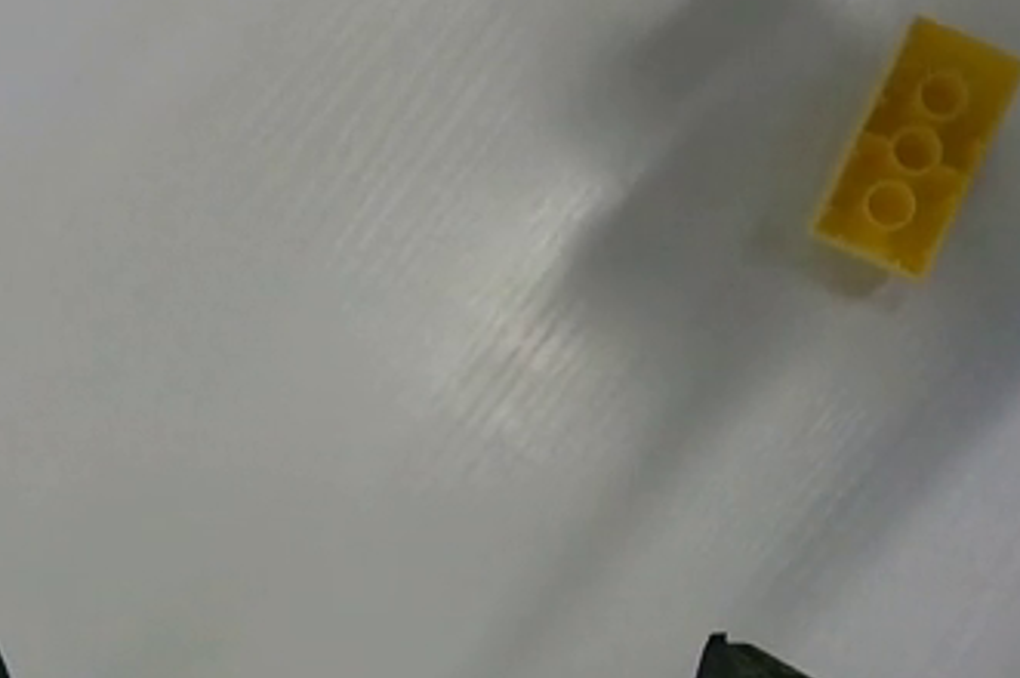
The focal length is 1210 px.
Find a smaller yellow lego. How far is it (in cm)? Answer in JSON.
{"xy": [947, 93], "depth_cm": 31.0}
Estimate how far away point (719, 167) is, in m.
0.33
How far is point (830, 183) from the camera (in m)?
0.31
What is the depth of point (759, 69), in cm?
33.4
